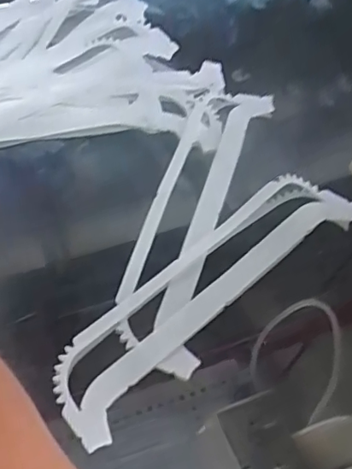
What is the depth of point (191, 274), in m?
0.307
